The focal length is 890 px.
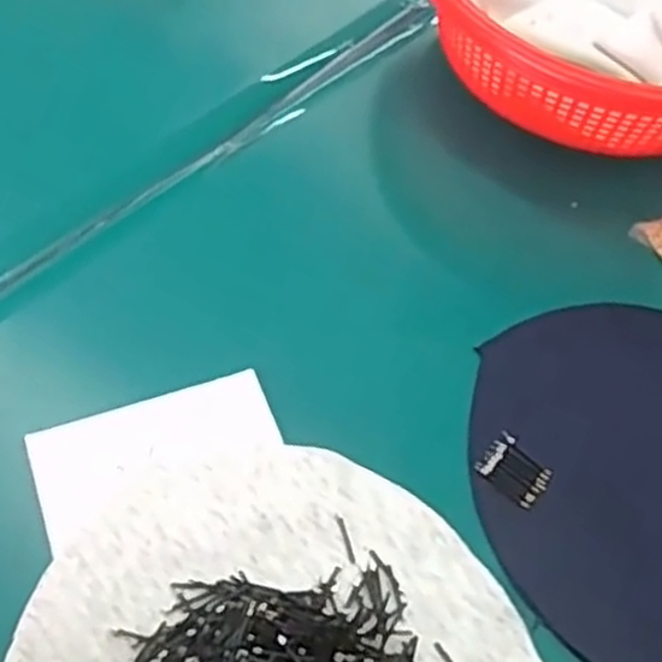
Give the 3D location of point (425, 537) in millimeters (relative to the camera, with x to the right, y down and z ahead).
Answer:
(37, 79, 357)

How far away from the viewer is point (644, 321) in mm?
439

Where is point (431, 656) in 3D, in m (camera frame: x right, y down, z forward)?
(0.036, 0.114, 0.332)

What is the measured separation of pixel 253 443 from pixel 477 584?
101mm

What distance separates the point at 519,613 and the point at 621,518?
6.1 centimetres

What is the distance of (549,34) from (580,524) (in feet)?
0.939

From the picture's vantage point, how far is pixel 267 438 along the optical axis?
369mm

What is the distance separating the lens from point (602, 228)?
47.8 cm

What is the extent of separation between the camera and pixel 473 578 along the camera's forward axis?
0.351 m

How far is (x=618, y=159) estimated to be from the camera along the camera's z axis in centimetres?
49.4

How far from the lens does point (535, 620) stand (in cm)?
34.6

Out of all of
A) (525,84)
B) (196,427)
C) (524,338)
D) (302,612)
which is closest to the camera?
(302,612)

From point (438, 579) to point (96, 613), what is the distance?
126 mm

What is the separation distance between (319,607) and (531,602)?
8.2 centimetres

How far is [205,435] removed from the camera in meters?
0.367

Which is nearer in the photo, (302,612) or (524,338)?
(302,612)

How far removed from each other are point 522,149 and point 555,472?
20.3cm

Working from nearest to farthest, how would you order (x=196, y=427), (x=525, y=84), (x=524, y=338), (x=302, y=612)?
(x=302, y=612) → (x=196, y=427) → (x=524, y=338) → (x=525, y=84)

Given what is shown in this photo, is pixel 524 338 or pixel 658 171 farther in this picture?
pixel 658 171

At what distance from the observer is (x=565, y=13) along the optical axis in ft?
1.654

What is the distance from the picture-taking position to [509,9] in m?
0.510

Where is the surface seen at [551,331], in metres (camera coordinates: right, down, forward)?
(0.105, -0.001, 0.427)

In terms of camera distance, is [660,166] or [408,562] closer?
[408,562]
